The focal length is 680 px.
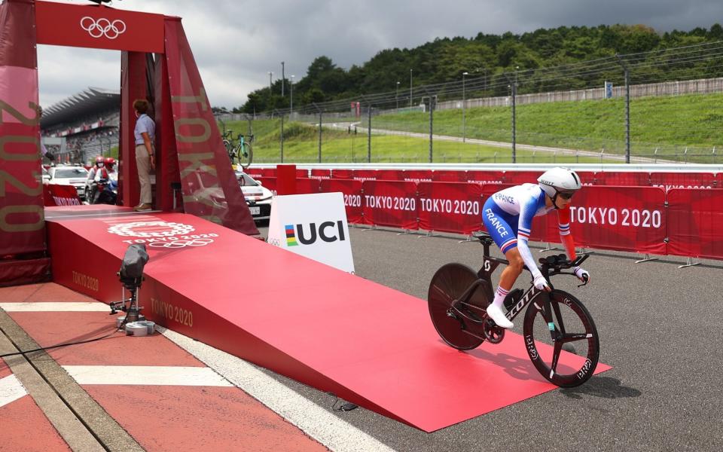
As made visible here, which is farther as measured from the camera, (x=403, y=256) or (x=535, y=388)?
(x=403, y=256)

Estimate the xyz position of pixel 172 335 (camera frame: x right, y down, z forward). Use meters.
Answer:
(-1.97, 1.15, 7.10)

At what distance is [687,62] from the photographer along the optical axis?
80.8ft

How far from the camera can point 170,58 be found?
11406mm

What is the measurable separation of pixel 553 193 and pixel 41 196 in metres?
8.16

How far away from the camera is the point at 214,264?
8383mm

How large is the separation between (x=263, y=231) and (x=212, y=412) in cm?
1247

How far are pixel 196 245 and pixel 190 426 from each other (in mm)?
4930

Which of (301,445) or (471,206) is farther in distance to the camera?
(471,206)

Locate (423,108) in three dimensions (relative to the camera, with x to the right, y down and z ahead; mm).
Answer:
(4161, -7843, 45438)

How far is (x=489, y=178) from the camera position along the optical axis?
2397 cm

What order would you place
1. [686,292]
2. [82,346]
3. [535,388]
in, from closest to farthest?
[535,388] → [82,346] → [686,292]

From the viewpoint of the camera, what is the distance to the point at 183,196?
11305 mm

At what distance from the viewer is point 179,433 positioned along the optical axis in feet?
15.0

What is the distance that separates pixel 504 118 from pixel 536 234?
1691 inches

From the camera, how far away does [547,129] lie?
51.1m

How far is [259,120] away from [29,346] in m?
69.1

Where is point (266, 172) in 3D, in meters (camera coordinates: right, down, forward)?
(-4.99, -2.78, 35.53)

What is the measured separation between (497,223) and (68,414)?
367 cm

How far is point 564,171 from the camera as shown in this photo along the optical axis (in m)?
5.36

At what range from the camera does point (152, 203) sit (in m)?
12.4

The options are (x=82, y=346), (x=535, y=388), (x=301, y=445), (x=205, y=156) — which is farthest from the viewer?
(x=205, y=156)
